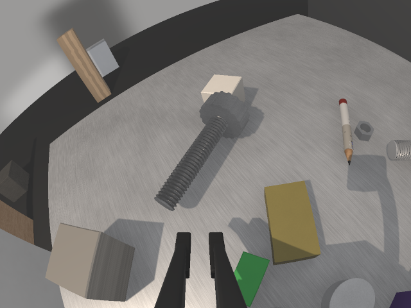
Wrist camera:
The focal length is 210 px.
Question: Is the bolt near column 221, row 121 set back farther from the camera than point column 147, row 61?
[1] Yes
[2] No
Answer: 2

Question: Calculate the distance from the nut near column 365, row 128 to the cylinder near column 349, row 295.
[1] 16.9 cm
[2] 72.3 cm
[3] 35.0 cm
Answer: 1

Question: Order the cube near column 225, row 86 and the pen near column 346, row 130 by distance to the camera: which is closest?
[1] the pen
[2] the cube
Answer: 1

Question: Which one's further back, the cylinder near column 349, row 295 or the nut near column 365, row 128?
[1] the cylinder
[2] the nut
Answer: 2

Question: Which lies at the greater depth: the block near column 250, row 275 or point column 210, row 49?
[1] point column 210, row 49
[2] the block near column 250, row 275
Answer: 1

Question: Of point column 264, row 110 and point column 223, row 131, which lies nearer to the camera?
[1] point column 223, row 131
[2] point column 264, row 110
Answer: 1

